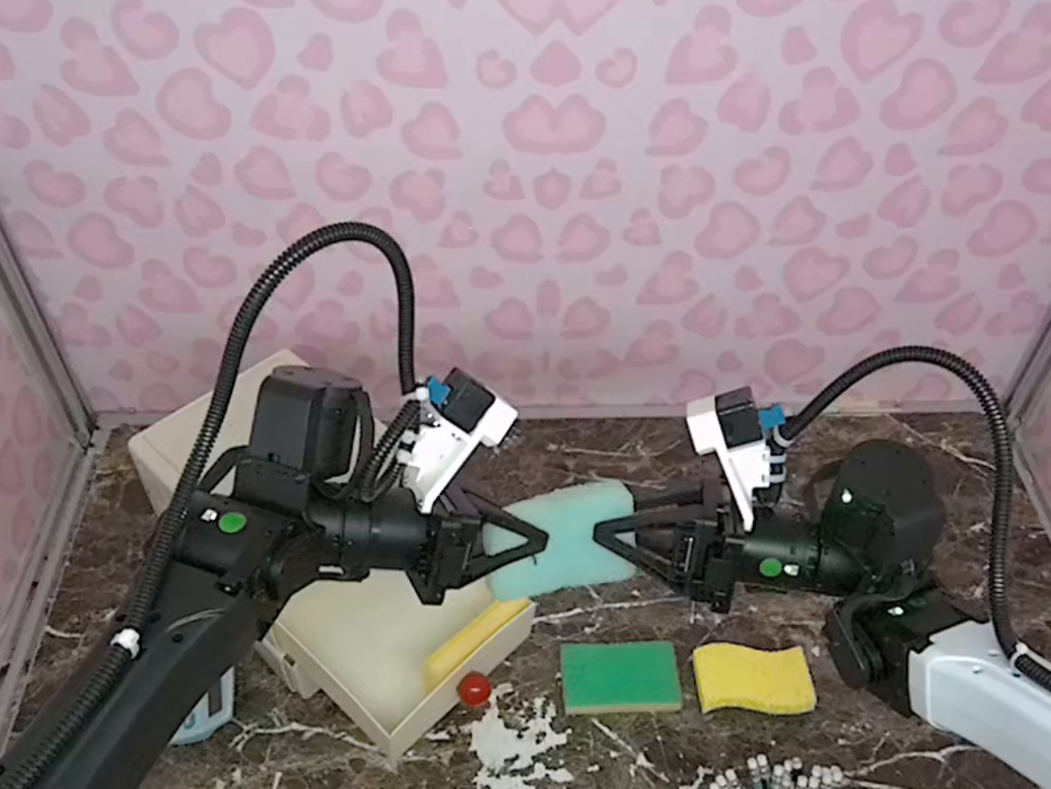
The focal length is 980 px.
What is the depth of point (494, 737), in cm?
95.4
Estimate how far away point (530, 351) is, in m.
1.213
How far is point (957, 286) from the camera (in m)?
1.140
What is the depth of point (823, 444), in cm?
120.3
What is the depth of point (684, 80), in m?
0.950
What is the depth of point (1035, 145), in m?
1.000
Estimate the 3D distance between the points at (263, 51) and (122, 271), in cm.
31.7
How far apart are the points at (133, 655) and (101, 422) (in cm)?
86.6
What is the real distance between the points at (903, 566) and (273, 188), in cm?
73.8
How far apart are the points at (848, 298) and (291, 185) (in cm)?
64.4
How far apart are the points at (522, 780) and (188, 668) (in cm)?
49.7
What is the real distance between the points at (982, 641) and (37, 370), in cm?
104.7
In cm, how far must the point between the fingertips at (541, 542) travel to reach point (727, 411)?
16.3
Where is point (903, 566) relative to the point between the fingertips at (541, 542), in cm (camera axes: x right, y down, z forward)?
23.5, 1.2, -7.1
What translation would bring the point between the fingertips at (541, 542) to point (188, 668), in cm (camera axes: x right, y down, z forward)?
-19.1, 5.5, -21.0
